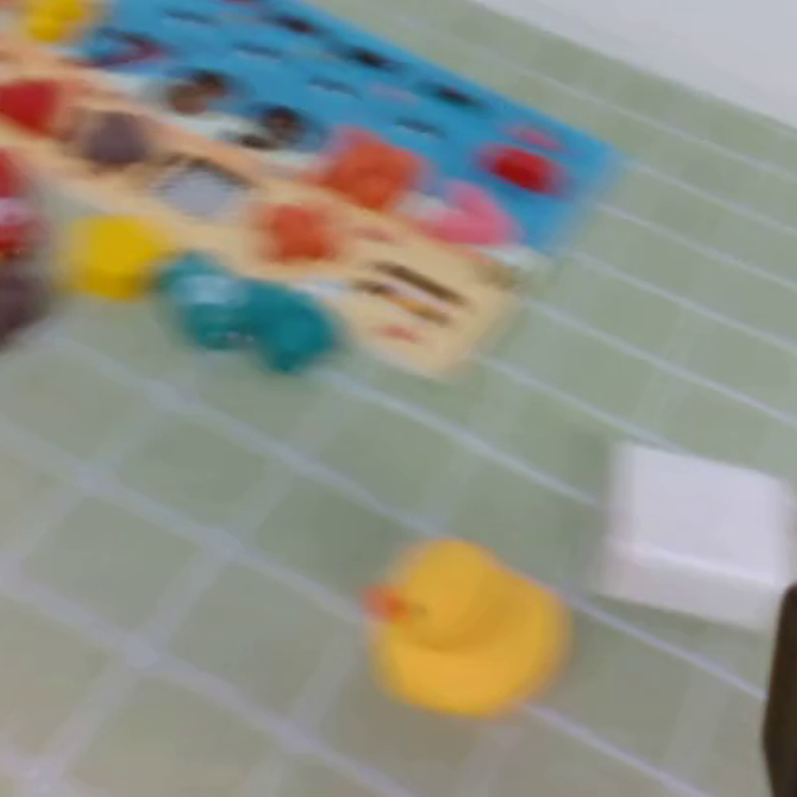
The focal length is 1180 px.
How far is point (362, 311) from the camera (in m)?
0.406
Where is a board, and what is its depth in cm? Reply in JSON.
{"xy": [555, 165], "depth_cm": 48.6}
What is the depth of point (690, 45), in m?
0.550
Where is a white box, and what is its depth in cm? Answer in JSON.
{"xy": [702, 534], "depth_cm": 33.8}
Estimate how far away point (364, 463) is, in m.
0.366
